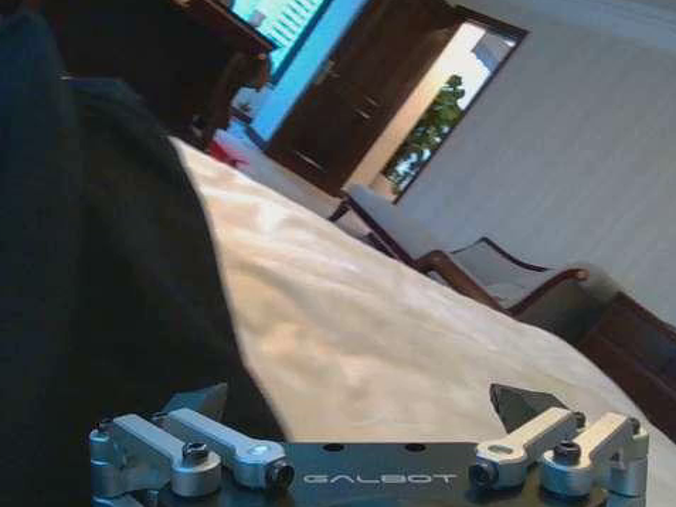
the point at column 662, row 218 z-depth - 3.23 metres
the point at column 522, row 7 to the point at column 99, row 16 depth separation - 1.66 metres
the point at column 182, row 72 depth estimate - 3.14 metres
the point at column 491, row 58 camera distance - 4.61 metres
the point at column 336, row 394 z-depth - 0.37 metres
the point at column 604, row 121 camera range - 3.67 metres
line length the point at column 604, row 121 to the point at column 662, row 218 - 0.81 metres
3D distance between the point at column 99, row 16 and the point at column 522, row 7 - 3.23 metres
